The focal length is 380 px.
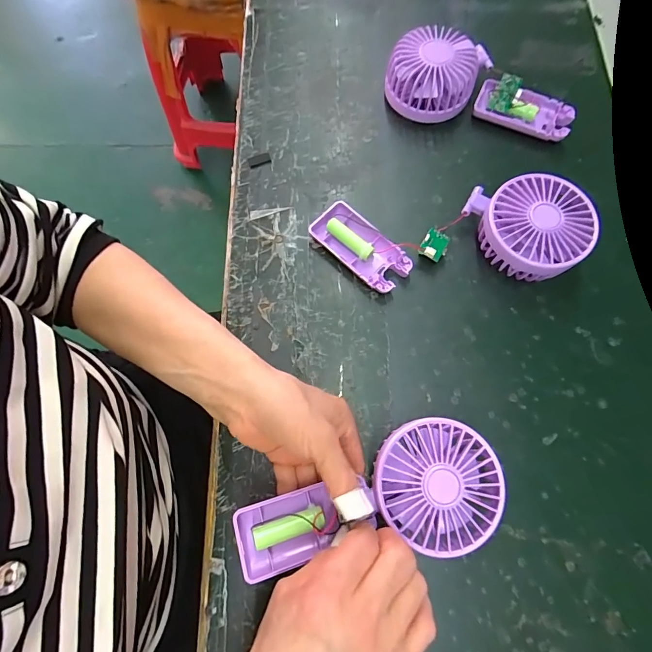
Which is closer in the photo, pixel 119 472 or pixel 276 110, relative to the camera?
pixel 119 472

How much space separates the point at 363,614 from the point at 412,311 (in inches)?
8.69

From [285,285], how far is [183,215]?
1022 millimetres

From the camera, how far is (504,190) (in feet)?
1.066

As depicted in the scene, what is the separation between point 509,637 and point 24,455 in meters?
0.328

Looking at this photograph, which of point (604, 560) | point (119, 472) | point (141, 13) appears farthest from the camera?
point (141, 13)

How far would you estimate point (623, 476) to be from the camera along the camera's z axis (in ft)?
0.977

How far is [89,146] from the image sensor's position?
1.297 meters

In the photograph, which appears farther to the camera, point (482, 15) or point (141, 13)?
point (141, 13)

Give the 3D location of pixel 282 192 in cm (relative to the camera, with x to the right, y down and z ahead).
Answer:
(-4.3, -13.1, 37.3)

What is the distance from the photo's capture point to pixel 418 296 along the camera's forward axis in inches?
13.40

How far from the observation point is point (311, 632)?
0.187 meters

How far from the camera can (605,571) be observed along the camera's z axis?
281mm

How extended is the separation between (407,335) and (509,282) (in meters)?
0.107

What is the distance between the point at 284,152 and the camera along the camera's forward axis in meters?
0.387

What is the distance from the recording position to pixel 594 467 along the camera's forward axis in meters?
0.300

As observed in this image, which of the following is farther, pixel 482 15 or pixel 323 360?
pixel 482 15

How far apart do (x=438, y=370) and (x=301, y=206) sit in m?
0.200

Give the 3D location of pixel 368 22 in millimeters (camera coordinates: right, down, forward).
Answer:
(49, -348, 437)

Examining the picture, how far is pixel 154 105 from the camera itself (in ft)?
4.340

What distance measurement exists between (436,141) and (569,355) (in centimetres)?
24.2

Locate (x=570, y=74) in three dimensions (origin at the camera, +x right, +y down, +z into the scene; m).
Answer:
(0.265, -0.272, 0.412)

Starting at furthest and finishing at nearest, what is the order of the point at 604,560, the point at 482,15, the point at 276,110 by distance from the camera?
the point at 482,15
the point at 276,110
the point at 604,560
